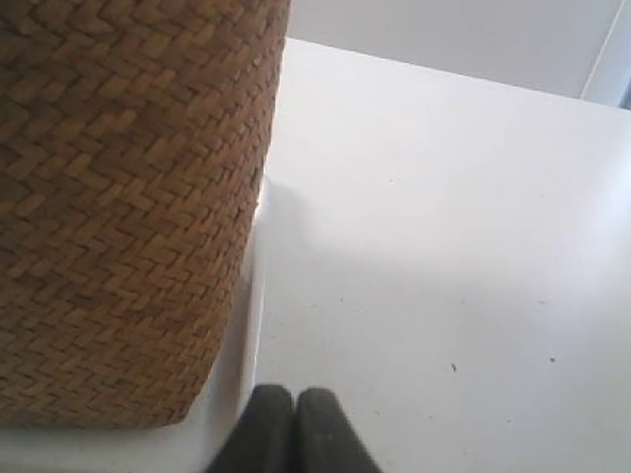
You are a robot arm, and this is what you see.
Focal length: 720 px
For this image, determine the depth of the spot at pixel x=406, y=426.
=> The camera is 33.7cm from the spot at pixel x=406, y=426.
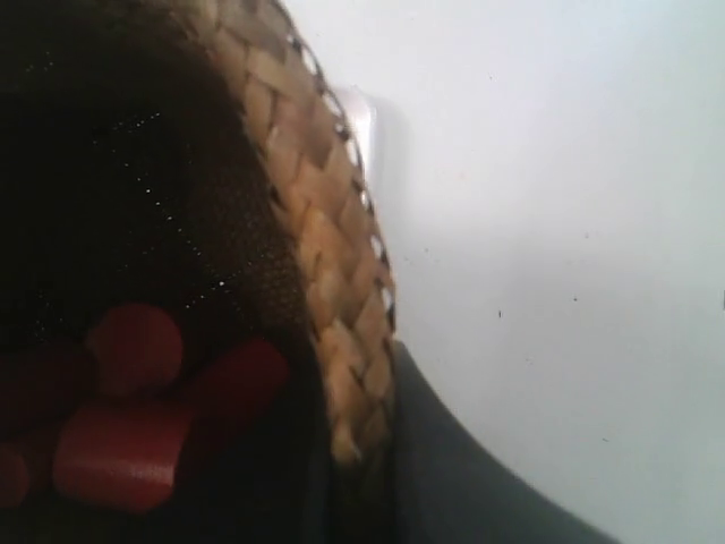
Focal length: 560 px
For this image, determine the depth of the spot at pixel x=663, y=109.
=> The camera is 45.4cm from the spot at pixel x=663, y=109.
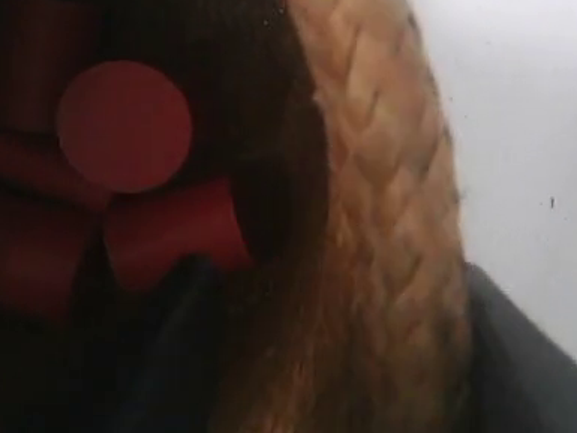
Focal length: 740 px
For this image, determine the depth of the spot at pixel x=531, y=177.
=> The camera is 35.0cm from the spot at pixel x=531, y=177.
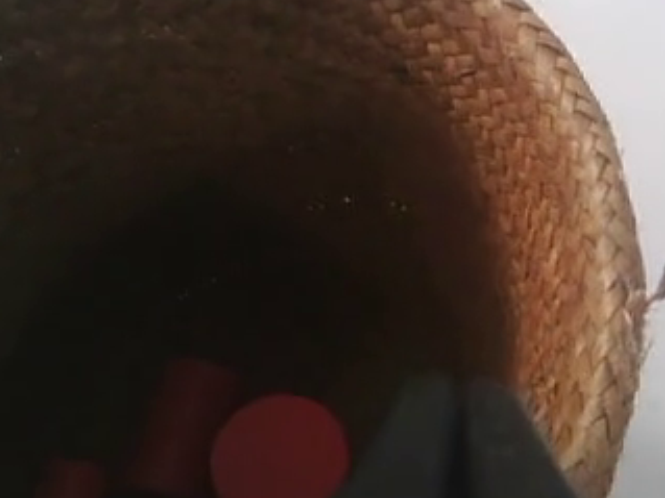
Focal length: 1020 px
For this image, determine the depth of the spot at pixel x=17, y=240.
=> The camera is 41.7cm from the spot at pixel x=17, y=240.
